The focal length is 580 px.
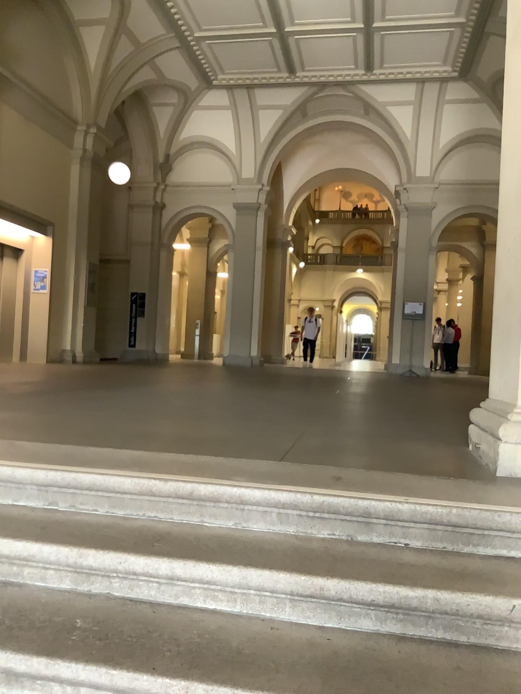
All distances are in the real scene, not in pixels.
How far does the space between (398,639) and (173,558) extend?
65 centimetres

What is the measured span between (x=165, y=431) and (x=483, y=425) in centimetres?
155

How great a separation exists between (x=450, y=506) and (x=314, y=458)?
71 cm

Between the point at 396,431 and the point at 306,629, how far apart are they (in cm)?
186

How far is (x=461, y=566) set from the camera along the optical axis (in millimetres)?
1646

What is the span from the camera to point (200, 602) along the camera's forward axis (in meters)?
1.65

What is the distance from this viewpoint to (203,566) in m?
1.65

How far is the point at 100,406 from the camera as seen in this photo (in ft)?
12.5

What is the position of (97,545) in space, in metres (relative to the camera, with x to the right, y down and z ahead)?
(-0.48, 0.61, 1.72)

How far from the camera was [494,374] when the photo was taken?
8.75ft

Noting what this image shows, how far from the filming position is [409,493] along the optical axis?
6.35 feet

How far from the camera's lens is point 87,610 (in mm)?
1607

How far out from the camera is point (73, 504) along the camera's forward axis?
2.04 m

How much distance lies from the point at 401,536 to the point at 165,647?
2.62 feet

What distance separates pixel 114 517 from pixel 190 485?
268 millimetres

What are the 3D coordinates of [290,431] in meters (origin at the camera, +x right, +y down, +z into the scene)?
(0.17, 0.50, 3.16)

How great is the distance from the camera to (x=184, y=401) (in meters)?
4.30

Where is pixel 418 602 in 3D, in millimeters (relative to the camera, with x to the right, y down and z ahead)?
(419, 695, 1537)
